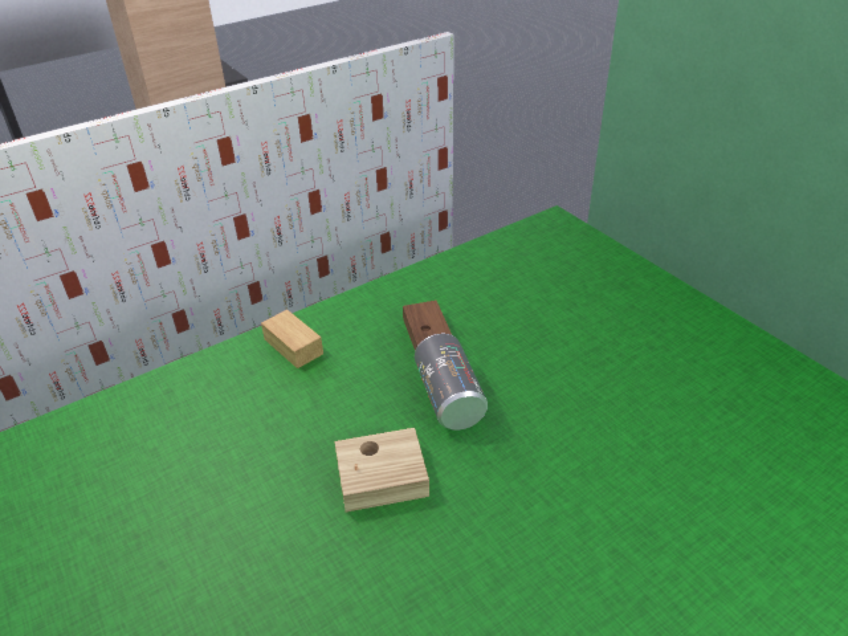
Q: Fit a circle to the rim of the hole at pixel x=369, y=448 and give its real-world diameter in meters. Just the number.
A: 0.023
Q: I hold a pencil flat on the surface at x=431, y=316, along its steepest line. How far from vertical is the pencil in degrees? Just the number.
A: 90
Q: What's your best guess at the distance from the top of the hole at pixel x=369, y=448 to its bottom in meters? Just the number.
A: 0.020
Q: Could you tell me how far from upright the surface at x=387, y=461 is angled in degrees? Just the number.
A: 90
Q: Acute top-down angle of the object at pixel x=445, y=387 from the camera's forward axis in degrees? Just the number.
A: 14
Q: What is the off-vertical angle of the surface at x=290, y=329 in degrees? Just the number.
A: 90
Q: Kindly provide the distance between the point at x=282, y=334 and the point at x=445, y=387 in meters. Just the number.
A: 0.267
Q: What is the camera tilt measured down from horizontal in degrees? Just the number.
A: 39
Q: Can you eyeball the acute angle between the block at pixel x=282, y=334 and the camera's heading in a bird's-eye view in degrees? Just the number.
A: 41
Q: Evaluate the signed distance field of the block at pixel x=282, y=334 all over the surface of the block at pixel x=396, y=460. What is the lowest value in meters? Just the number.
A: 0.175
